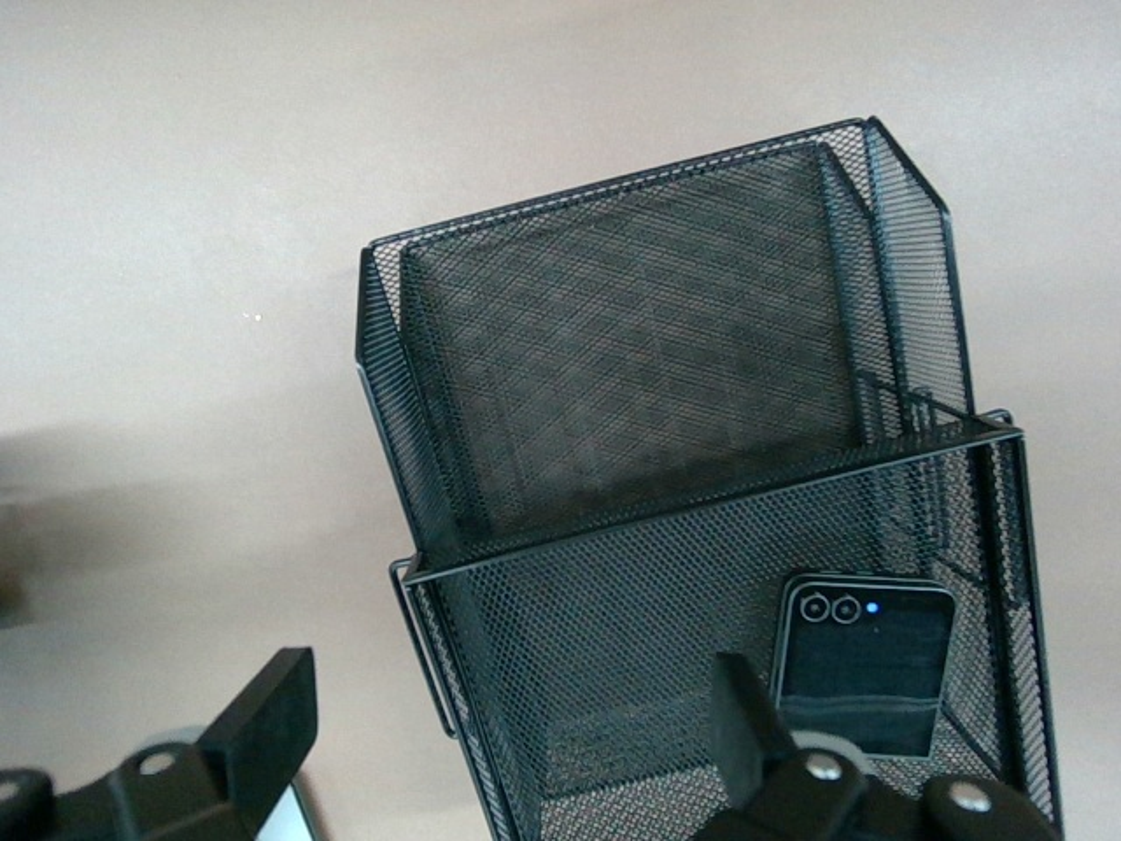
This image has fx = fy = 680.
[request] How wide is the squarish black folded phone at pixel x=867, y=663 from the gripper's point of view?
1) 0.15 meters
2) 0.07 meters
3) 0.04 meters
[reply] 2) 0.07 meters
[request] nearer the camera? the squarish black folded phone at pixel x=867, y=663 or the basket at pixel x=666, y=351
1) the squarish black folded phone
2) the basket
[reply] 1) the squarish black folded phone
